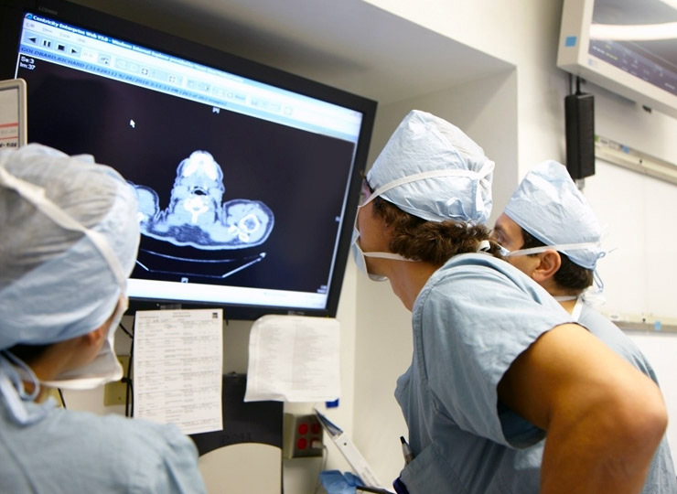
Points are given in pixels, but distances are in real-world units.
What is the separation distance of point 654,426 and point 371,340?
1434mm

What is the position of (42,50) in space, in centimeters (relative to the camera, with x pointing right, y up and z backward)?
(-64, 42, -134)

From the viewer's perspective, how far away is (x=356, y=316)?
2.25m

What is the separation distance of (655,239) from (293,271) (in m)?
1.52

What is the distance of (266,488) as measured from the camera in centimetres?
175

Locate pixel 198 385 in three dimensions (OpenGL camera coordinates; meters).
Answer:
(-0.37, -0.37, -1.64)

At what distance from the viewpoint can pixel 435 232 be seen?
1.16m

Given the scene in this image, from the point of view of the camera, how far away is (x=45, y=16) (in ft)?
4.36

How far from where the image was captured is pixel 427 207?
1181mm

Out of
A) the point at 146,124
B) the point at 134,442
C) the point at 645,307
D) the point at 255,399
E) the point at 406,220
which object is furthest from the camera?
the point at 645,307

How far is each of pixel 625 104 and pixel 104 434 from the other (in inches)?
89.8

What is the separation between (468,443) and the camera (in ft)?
3.38

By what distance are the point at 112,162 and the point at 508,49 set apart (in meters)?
1.22

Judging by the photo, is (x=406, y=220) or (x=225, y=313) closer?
(x=406, y=220)

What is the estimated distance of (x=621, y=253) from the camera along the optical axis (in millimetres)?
2256

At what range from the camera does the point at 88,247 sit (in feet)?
2.37

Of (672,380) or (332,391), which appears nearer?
(332,391)

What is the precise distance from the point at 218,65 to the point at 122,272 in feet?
3.05

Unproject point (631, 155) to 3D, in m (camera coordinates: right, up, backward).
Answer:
(1.11, 0.35, -2.35)

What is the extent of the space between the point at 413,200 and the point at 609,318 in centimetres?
128

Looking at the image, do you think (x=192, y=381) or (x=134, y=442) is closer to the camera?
(x=134, y=442)

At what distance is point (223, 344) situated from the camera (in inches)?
73.4

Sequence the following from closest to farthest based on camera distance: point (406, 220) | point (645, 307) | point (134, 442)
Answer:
1. point (134, 442)
2. point (406, 220)
3. point (645, 307)
